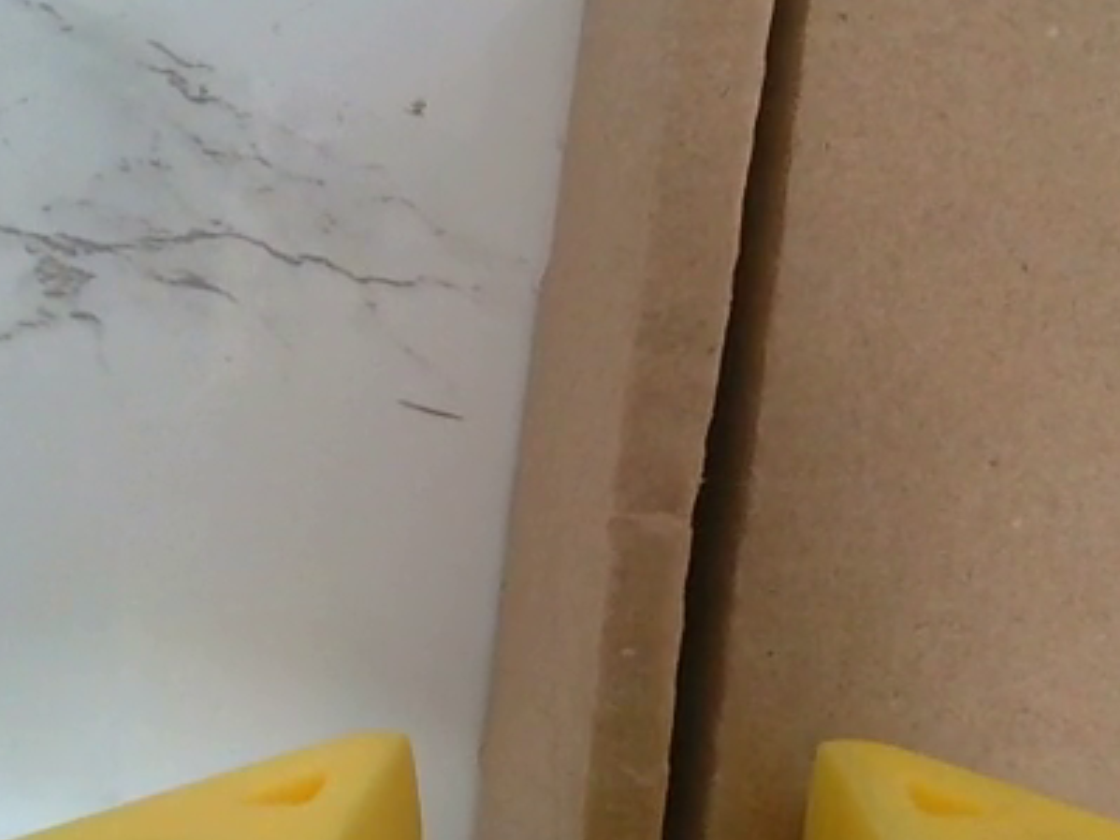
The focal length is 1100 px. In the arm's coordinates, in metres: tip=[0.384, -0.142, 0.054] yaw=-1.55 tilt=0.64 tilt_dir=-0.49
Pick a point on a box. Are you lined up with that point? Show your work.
Box: pixel (1020, 403)
Going straight down, the gripper lands at: (619, 795)
Gap right in the image ≈ 0.037 m
Gap up in the image ≈ 0.034 m
Image right, in the arm's axes = (cos(yaw), sin(yaw)) = (cos(-1.55), sin(-1.55)) = (0.021, -1.000)
Image up, in the arm's axes = (-sin(yaw), cos(yaw)) = (1.000, 0.021)
Move = gap right × image right + gap up × image up = 0.037 × (0.021, -1.000) + 0.034 × (1.000, 0.021) = (0.035, -0.036) m
New position = tip + move = (0.384, -0.142) + (0.035, -0.036) = (0.419, -0.178) m
Distance to move = √(0.035² + (-0.036)²) = 0.050 m
Lined up (within 0.02 m)? 0.050 ≥ 0.02, so no
